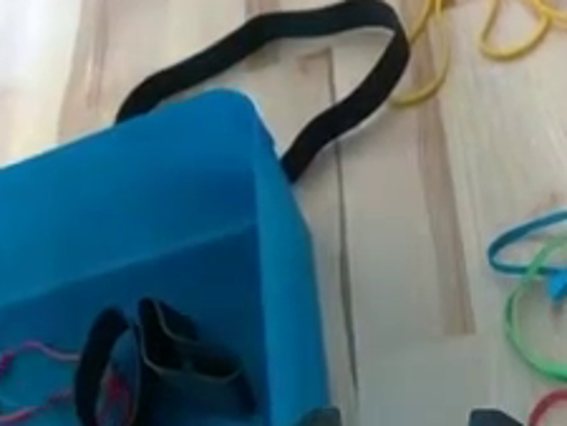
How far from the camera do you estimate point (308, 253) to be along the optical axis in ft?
1.006

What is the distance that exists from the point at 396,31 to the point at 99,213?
14.7 cm

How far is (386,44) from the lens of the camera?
363 millimetres

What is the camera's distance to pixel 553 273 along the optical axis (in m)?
0.270

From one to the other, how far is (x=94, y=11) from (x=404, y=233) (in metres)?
0.247

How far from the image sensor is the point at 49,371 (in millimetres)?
335

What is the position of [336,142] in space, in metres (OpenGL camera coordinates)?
(0.022, 0.029, -0.344)

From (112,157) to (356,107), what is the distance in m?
0.104

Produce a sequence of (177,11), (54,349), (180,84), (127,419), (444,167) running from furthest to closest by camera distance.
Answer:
(177,11) → (180,84) → (54,349) → (444,167) → (127,419)

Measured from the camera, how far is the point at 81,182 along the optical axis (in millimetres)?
315

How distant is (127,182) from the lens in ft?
1.038

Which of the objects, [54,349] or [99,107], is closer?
[54,349]

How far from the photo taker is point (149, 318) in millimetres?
298

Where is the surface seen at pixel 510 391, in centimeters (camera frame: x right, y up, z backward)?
(7.3, -5.8, -25.5)

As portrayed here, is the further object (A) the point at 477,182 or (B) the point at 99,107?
(B) the point at 99,107

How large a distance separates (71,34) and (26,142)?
7.2cm

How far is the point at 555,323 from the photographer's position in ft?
0.858
